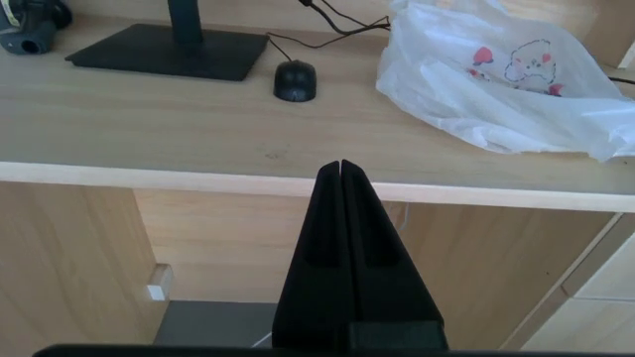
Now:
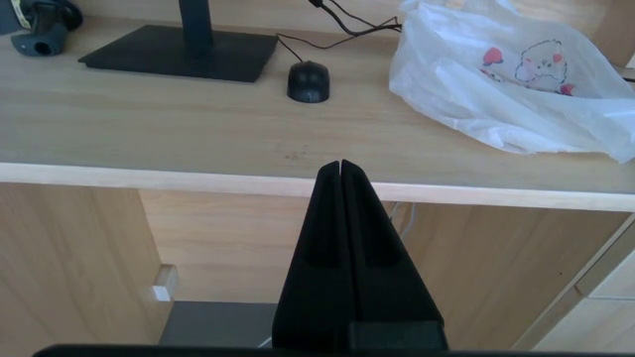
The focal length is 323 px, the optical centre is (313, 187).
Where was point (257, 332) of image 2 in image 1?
[252, 332]
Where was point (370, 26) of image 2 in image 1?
[361, 25]
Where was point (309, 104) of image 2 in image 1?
[295, 103]
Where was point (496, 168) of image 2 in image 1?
[479, 167]
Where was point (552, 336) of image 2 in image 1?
[538, 336]
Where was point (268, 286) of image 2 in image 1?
[264, 285]
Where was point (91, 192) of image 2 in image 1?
[83, 191]
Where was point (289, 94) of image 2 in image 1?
[275, 93]
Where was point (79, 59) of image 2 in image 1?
[66, 58]
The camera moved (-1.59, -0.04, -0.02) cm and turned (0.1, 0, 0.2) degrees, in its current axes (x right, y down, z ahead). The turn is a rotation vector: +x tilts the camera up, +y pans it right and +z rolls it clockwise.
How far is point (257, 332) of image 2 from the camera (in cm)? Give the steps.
In image 1: (252, 332)
Lens distortion: small
With the camera's turn undone = (252, 332) rotated by (-0.1, 0, -0.2) degrees = (252, 333)
Parallax in x = 252 - 257 = -5 px, too small to triangulate
Estimated depth ≈ 107.3 cm
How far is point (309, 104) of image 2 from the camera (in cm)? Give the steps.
In image 1: (295, 103)
Lens distortion: small
With the camera's turn undone = (295, 103) rotated by (-0.1, 0, -0.2) degrees = (295, 104)
Parallax in x = 295 - 309 = -14 px
Pixels from centre = 295 - 313 = -18 px
Depth = (focal length * move right - pixels from centre * move ahead) / parallax = (323 * (-1.59) - (-18) * (-0.02)) / (-14) = (-513.57 - 0.36) / (-14) = -513.93 / (-14) = 36.7 cm
